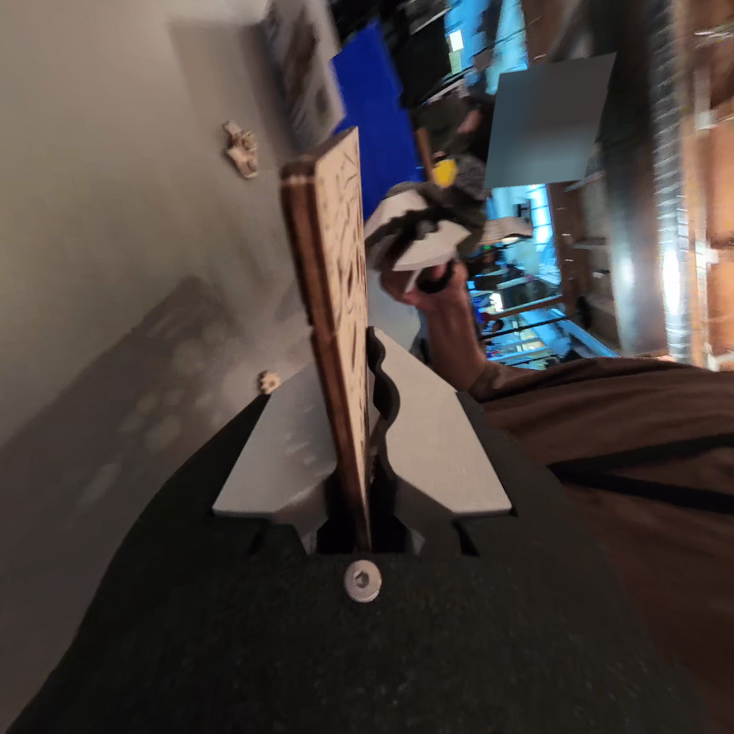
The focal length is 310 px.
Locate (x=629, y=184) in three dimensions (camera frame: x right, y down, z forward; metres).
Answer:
(2.810, -1.953, 3.302)

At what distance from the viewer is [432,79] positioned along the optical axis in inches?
80.00

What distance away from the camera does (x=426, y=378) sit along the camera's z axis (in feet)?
0.341

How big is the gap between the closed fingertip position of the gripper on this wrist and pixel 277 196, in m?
0.213

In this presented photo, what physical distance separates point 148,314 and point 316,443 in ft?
0.408

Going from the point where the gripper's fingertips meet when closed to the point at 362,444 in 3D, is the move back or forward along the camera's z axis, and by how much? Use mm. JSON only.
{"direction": "back", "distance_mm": 70}

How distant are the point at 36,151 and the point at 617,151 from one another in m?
4.768

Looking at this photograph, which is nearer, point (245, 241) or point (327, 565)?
point (327, 565)

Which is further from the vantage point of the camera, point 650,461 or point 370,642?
point 650,461

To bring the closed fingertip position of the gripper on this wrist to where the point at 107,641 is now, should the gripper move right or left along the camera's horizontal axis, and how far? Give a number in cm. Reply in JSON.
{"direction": "left", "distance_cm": 3.9}

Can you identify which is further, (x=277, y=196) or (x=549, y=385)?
(x=549, y=385)

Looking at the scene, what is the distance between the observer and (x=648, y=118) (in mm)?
2971

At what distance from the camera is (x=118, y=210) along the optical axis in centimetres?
14.7

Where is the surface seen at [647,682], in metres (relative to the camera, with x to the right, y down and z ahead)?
(0.039, 0.044, 0.043)

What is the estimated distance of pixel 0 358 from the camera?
10.0 cm

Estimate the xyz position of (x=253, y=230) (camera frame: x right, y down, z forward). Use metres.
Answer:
(-0.089, -0.107, 0.242)

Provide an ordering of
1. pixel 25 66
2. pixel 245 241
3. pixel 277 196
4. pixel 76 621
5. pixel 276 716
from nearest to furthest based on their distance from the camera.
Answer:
pixel 276 716 < pixel 76 621 < pixel 25 66 < pixel 245 241 < pixel 277 196

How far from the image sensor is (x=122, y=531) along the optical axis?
120mm

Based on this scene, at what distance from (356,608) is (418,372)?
7.3cm

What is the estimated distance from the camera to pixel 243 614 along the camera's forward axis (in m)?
0.046

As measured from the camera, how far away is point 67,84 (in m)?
0.138

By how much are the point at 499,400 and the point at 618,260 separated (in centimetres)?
447.0

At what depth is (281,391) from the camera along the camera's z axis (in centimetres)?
9.7

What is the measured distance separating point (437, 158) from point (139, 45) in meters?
2.064

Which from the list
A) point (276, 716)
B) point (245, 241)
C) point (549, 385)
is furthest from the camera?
point (549, 385)

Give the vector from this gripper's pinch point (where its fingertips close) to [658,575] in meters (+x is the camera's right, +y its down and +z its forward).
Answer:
(0.227, 0.177, 0.087)

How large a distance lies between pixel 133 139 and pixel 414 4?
3425mm
